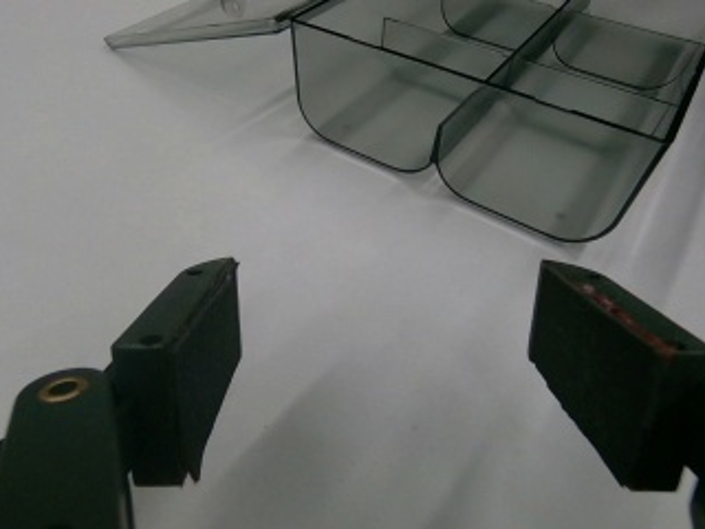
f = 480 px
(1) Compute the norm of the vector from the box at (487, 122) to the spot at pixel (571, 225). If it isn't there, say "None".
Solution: ~4.2 cm
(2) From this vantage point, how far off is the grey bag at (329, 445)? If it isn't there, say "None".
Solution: None
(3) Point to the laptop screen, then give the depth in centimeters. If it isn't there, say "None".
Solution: None
